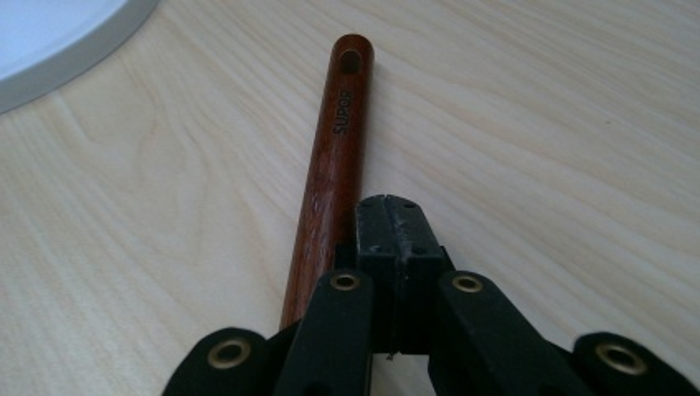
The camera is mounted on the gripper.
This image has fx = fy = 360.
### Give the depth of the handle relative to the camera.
~9.9cm

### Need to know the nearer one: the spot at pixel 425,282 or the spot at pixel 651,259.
The spot at pixel 425,282

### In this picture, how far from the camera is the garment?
I can't spot any garment.

